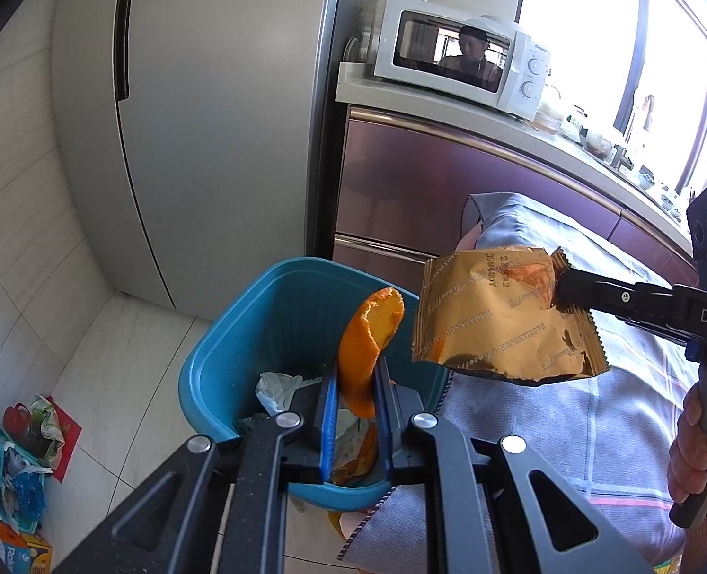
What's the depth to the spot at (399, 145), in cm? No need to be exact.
54 centimeters.

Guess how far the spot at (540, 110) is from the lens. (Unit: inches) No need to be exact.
25 inches.

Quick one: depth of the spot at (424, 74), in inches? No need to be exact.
23 inches.

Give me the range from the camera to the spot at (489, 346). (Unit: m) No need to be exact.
0.12 meters.

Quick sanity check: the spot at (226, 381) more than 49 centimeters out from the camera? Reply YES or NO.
NO.

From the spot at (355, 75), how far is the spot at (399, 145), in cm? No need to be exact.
20 centimeters.

